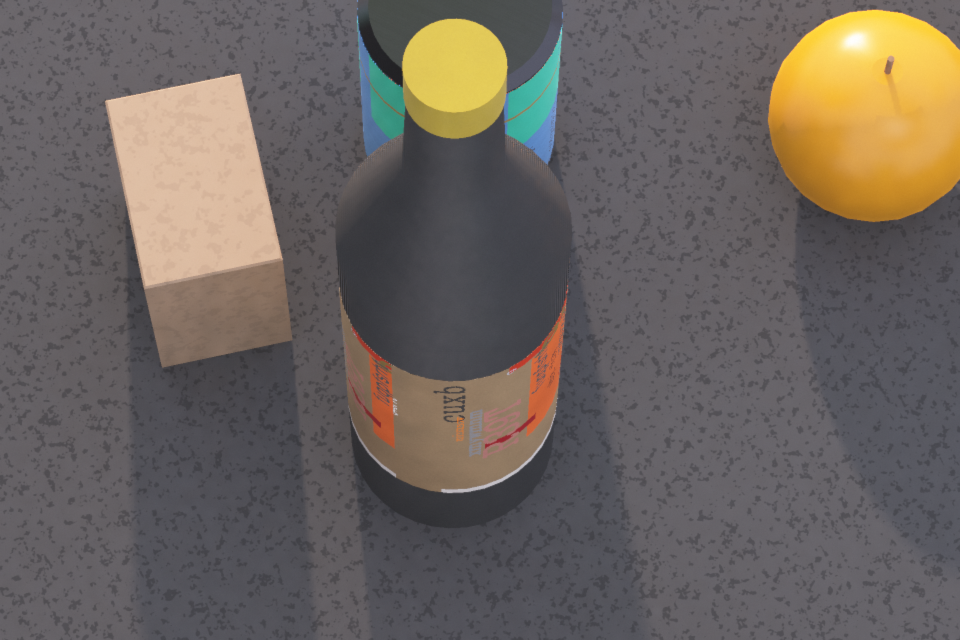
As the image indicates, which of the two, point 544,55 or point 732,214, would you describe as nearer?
point 544,55

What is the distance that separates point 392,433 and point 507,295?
12.0cm

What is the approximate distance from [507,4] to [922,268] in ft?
0.666

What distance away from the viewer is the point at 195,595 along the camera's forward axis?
1138 mm

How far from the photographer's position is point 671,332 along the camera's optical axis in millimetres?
1180

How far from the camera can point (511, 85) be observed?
1.100 meters

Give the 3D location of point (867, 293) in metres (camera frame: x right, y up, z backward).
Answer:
(0.148, 0.010, -1.187)

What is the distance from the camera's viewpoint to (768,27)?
1.230m

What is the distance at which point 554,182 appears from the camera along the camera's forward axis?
3.251 feet

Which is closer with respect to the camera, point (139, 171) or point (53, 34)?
point (139, 171)

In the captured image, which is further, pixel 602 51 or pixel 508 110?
pixel 602 51

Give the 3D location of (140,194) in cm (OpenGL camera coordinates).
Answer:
(-12.2, 4.5, -111.5)

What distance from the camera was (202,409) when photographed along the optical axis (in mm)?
1166

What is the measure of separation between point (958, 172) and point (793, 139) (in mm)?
64

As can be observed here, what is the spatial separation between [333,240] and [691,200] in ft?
0.458

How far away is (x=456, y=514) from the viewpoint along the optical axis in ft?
3.723

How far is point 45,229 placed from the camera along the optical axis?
119.4cm

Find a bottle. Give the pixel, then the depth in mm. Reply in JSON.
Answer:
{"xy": [453, 293], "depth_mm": 963}
